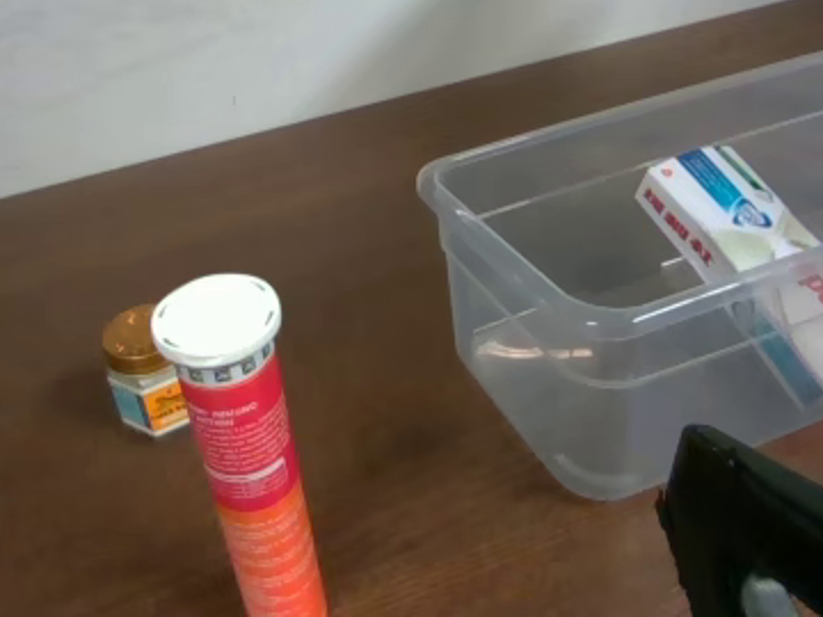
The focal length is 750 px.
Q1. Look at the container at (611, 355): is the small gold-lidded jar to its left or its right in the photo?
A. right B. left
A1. B. left

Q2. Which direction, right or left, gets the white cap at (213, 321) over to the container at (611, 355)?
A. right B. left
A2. A. right

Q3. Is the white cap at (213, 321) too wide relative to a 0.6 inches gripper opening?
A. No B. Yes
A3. B. Yes

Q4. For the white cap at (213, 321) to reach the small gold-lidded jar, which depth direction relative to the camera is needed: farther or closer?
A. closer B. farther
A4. B. farther

